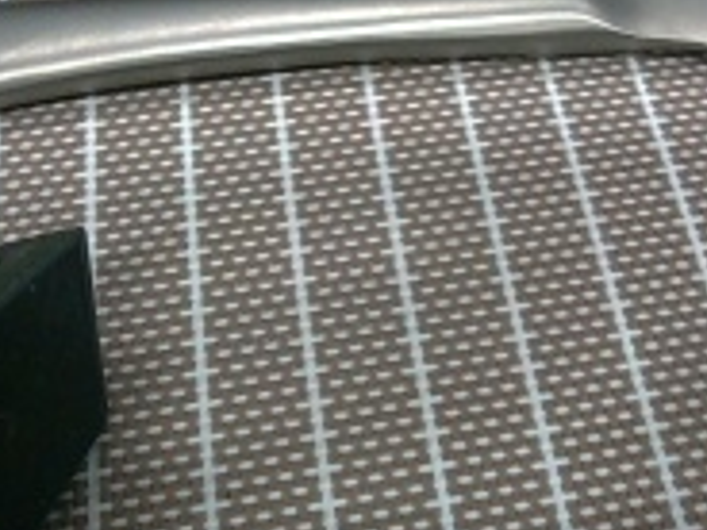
In this picture, how far from the camera is point (639, 101)? Use inches.
Answer: 4.5 in
Taking depth into account, what's the distance between the knife at (470, 36) and point (128, 159)? Use inches.
Answer: 1.9 in
Compute the depth of the knife at (470, 36) in camera coordinates. Use inches.
Answer: 4.5 in
depth check: point (21, 140) beyond point (666, 485)? Reply YES or NO.
Answer: YES
